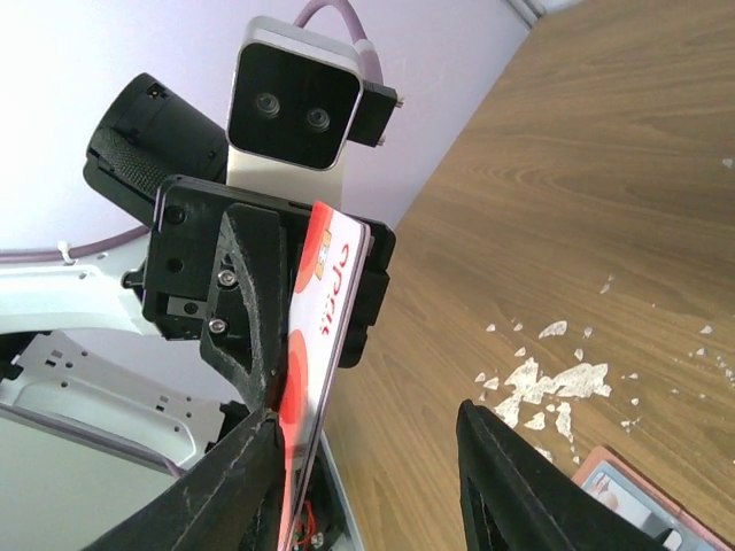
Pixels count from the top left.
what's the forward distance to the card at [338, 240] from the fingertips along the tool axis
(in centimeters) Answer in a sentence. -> Looking down the gripper's axis, the fingertips are behind the card at [338, 240] by 1.8 cm.
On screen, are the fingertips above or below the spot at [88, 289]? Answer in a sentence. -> The fingertips appear below the spot at [88, 289] in the camera image.
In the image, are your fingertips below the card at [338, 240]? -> Yes.
